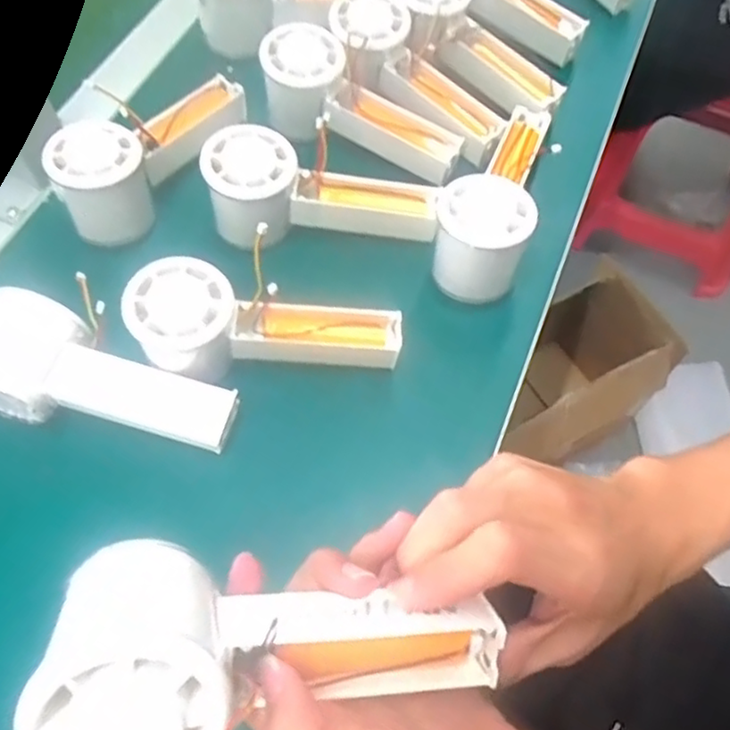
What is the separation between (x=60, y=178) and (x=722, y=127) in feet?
4.505

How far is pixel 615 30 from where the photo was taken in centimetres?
56.8

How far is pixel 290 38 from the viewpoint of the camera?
0.451m

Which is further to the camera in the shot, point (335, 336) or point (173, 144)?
point (173, 144)

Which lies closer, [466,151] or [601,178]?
[466,151]

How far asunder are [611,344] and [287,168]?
0.866m

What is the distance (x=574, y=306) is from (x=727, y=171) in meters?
0.584

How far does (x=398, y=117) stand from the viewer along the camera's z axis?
455 millimetres

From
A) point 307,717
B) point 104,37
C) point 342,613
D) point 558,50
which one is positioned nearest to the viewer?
point 307,717

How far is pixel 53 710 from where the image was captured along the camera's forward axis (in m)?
0.182

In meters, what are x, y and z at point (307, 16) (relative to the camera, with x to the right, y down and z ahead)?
(-0.045, -0.270, 0.513)

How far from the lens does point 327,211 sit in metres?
0.425

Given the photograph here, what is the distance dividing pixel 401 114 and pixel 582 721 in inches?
17.14

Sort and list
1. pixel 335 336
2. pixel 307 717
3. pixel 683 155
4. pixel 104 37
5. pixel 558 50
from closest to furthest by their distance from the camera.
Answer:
pixel 307 717 < pixel 335 336 < pixel 558 50 < pixel 683 155 < pixel 104 37

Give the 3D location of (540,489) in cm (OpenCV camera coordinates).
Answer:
(7.0, 4.9, 26.3)

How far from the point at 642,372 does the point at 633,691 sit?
610mm

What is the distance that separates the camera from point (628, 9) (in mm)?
566

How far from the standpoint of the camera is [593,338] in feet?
3.759

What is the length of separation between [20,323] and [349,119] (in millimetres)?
249

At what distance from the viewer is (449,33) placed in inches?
18.98

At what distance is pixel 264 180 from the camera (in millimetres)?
396

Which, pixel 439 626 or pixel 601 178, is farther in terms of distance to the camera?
pixel 601 178

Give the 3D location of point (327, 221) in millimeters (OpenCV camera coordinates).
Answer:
(-25, -94, 432)
